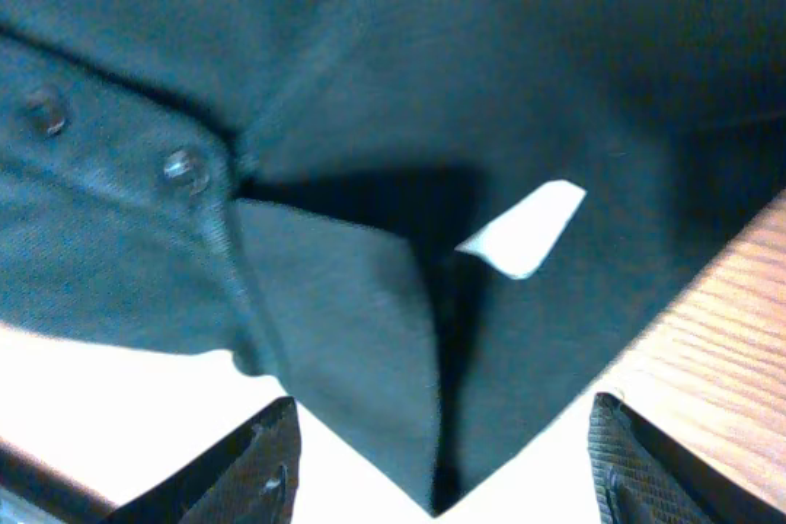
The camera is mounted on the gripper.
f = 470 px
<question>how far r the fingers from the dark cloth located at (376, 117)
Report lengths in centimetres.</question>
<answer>11.1 cm</answer>
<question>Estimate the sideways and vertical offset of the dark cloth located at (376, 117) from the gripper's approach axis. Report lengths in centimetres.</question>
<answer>2.3 cm to the left; 4.8 cm up</answer>
